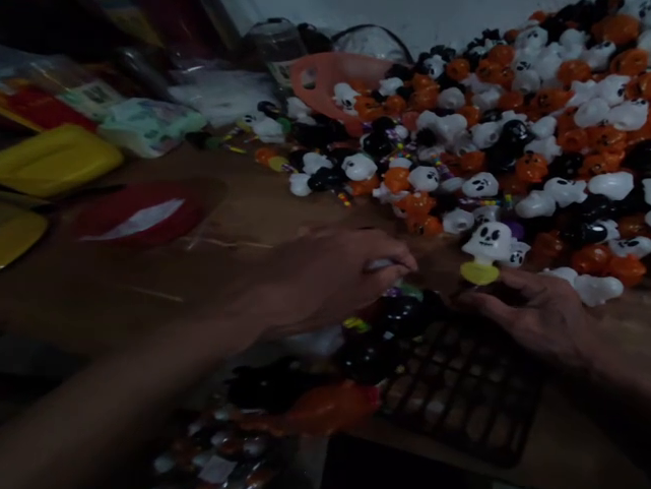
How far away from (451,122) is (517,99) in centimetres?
11.1

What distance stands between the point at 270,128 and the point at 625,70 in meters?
0.519

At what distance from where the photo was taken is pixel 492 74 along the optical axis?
0.409 meters

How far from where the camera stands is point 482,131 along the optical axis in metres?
0.349

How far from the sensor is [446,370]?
0.865 feet

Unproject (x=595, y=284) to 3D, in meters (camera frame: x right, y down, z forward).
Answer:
(0.229, 0.048, 0.218)

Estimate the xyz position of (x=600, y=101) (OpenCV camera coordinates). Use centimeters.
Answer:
(28.3, -21.1, 26.5)

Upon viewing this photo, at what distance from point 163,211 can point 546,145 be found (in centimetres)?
51.3

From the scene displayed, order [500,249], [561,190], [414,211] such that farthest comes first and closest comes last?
[414,211] > [561,190] > [500,249]

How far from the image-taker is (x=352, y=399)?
19.4 cm

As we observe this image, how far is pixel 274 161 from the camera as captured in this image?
0.574 meters

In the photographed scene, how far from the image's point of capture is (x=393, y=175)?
1.326 feet

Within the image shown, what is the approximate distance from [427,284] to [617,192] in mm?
237

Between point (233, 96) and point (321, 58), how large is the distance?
26.4 cm

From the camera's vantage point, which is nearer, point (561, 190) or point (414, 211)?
point (561, 190)

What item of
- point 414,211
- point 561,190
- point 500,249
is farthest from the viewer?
point 414,211

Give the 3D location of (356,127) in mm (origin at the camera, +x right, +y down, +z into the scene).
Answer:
(46, -224, 483)

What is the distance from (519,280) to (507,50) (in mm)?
473

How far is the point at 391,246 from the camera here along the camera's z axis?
8.88 inches

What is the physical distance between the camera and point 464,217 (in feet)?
1.133

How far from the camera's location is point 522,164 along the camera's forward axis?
300 mm
